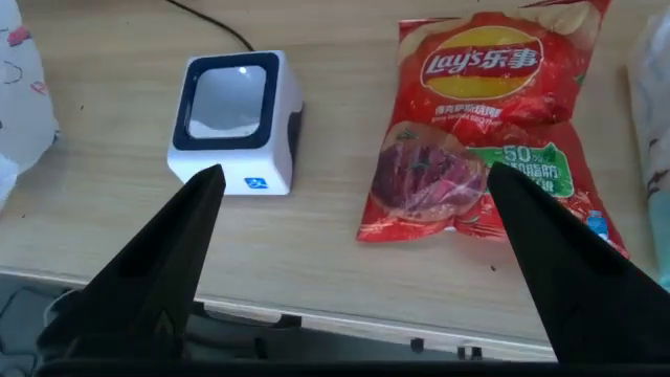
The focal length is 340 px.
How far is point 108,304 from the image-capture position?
6.8cm

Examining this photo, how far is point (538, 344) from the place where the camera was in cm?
20.4

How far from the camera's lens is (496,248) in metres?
0.225

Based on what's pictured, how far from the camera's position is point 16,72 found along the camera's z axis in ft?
1.076

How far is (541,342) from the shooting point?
0.670 feet

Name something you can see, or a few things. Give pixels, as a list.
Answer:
- red crisp packet (482,136)
- scanner (232,120)

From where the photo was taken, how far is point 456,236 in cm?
23.4

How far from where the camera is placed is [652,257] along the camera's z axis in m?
0.218
